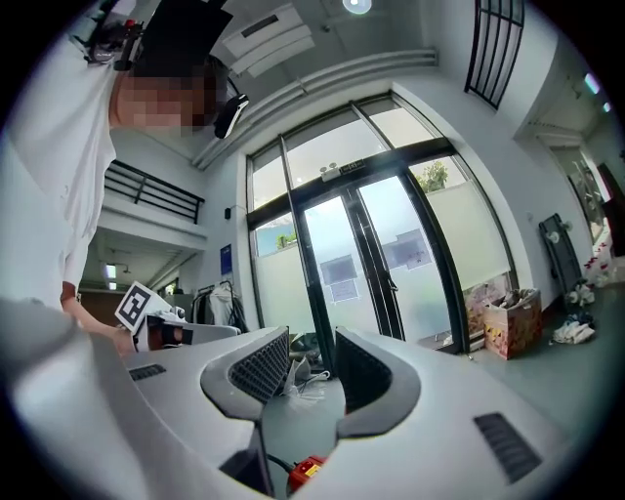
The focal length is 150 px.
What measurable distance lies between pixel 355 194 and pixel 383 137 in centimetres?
113.2

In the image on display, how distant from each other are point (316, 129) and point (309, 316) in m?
3.260

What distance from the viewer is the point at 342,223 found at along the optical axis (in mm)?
1855

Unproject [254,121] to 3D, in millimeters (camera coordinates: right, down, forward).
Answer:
(-1102, -2516, 2168)

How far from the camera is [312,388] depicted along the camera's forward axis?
52.96 inches

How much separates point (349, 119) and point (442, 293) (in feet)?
10.280

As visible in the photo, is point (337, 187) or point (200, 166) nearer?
point (337, 187)

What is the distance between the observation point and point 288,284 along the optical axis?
201.0 cm

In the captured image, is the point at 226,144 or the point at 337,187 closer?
the point at 337,187

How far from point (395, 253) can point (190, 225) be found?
325.3cm

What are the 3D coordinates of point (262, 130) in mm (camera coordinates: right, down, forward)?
(-995, -2454, 2375)

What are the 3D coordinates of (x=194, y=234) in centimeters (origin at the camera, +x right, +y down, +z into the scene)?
(-217.2, -33.2, 231.1)

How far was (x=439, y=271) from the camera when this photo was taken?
51.99 inches

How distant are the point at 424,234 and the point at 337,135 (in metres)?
2.152

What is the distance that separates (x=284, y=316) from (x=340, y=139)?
2964mm

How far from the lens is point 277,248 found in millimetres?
2192

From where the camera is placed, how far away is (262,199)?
2511 mm

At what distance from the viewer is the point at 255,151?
2.792 meters

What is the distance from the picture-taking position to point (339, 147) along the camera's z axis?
209.1 cm

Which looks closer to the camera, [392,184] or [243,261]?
[392,184]

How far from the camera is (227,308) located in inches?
65.21

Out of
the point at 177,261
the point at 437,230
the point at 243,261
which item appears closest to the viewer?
the point at 437,230

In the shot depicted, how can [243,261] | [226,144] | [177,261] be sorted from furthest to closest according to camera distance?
[177,261], [226,144], [243,261]
